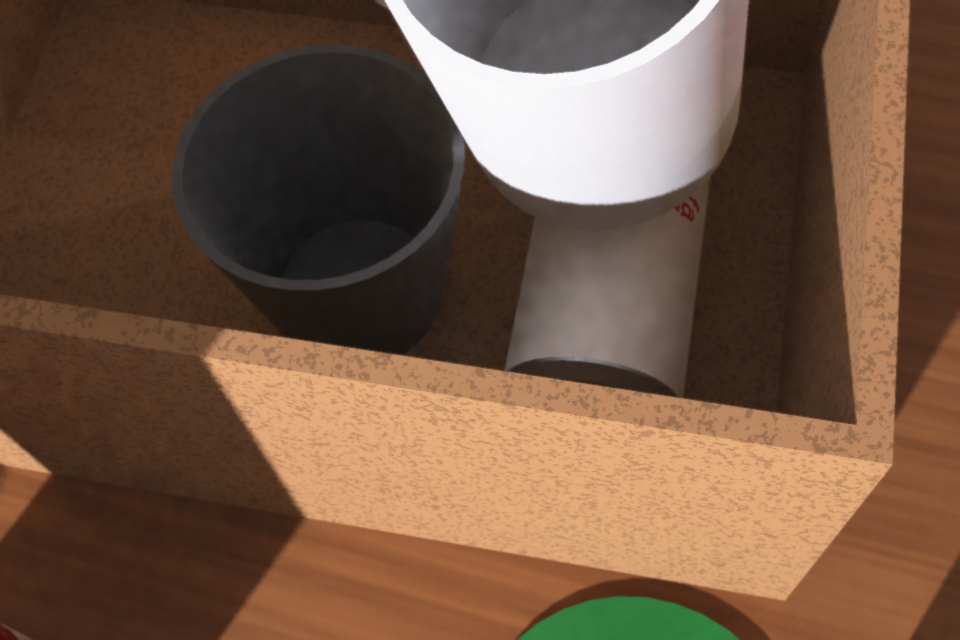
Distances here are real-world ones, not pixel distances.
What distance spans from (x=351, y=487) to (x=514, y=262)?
0.109 meters

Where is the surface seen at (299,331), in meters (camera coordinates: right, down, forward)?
(-0.054, 0.003, 0.347)

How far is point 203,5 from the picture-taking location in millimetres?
454

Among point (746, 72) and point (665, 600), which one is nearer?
point (665, 600)

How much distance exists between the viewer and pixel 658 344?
1.074ft

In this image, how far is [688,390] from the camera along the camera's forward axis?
37.1cm

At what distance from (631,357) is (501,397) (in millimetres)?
83

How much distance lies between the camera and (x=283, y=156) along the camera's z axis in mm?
368

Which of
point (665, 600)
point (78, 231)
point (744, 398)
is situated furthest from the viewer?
point (78, 231)

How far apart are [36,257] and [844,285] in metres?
0.274

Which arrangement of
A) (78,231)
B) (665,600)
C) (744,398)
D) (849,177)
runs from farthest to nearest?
(78,231), (744,398), (665,600), (849,177)

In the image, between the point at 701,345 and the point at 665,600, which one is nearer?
the point at 665,600

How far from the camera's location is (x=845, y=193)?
297mm

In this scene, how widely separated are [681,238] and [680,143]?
0.068m

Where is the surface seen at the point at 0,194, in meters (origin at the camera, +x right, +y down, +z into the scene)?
(-0.173, -0.045, 0.419)

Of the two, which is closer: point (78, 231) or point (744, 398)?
point (744, 398)

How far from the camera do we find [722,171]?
40.7cm

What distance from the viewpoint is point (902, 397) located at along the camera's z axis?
1.213 ft

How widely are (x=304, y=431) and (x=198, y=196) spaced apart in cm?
8.6

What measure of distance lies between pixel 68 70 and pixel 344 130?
0.142m

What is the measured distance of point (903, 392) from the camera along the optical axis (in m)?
0.370

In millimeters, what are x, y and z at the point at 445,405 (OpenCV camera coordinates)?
(-8, 19, 254)

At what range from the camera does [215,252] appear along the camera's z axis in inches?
12.29
